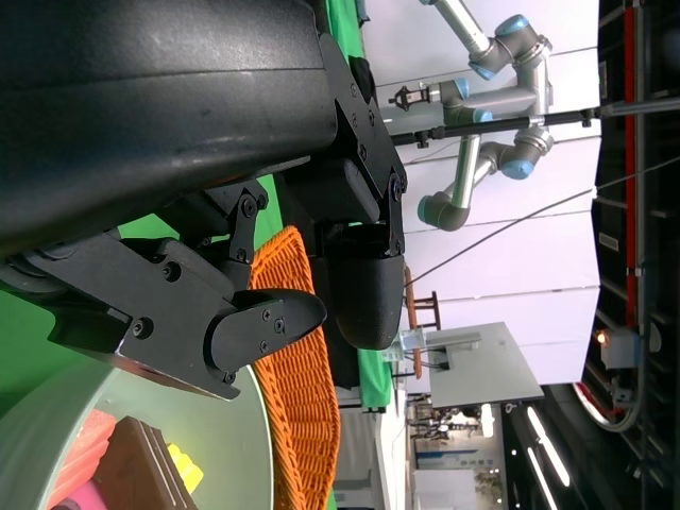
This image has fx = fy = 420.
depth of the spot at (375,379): 1.08 m
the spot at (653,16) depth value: 3.29 m
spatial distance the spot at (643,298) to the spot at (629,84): 2.13 m
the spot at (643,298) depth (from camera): 4.26 m
